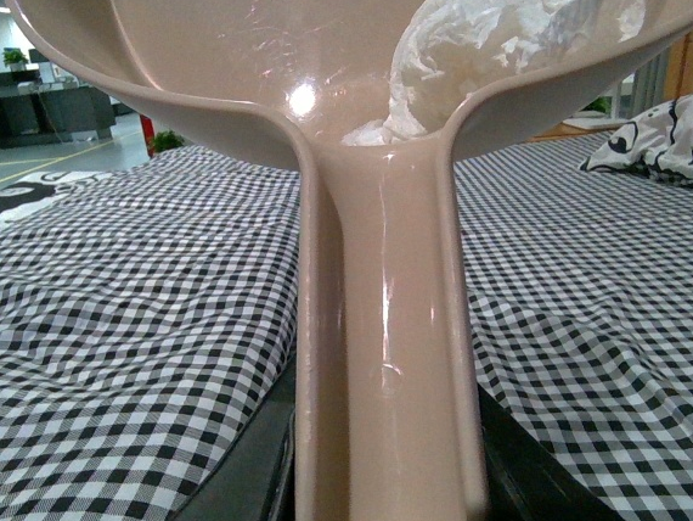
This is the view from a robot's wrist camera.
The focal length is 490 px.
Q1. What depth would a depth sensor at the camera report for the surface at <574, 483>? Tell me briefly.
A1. Looks like 2.7 inches.

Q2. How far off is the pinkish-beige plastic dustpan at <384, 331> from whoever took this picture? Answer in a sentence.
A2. It's about 3.4 inches away.

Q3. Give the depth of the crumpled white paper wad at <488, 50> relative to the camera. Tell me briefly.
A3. Looks like 4.9 inches.

